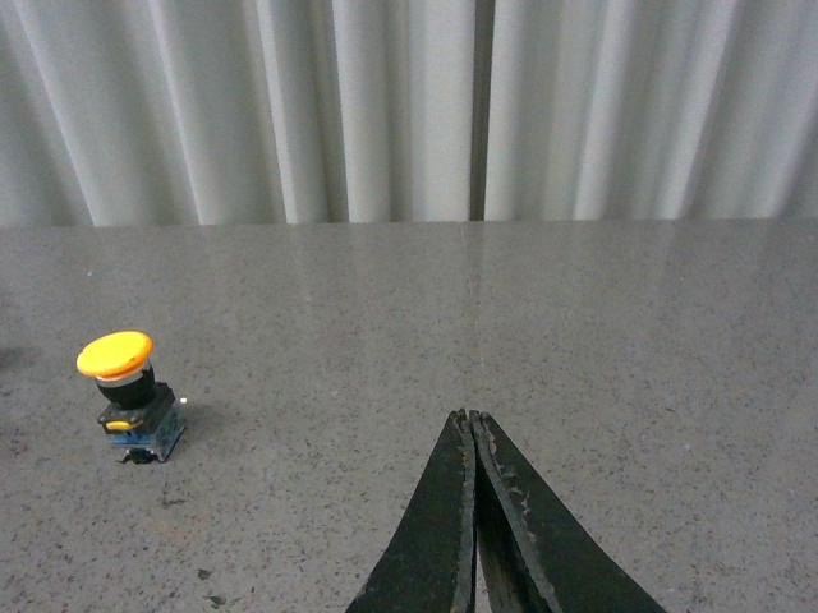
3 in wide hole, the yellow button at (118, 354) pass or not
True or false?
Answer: true
